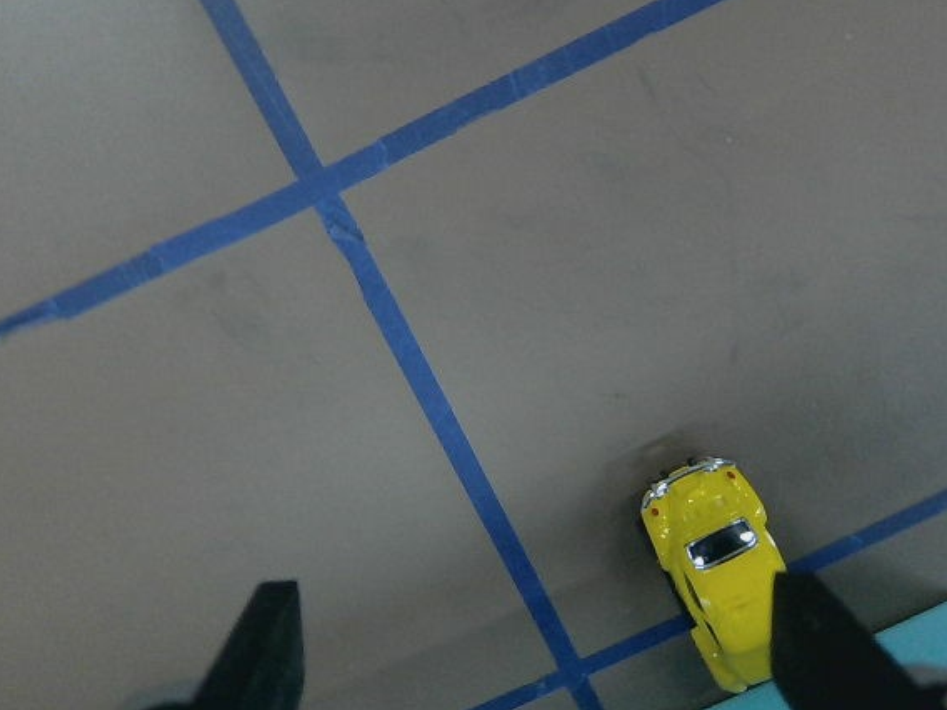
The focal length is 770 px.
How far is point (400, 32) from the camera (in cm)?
23.7
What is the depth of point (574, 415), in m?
0.28
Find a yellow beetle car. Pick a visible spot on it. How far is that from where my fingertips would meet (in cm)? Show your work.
Where the fingertips would meet: pixel (532, 597), depth ≈ 16.0 cm
Yellow beetle car: pixel (701, 512), depth ≈ 26.6 cm
Ahead = object depth - fingertip depth = 26.6 - 16.0 = 10.6 cm
Right of the fingertips ≈ 6.5 cm
Down from the fingertips ≈ 1.1 cm
Distance = √(ahead² + right² + down²) = √(10.6² + 6.5² + 1.1²) = 12.5 cm
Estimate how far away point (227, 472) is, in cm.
27.5
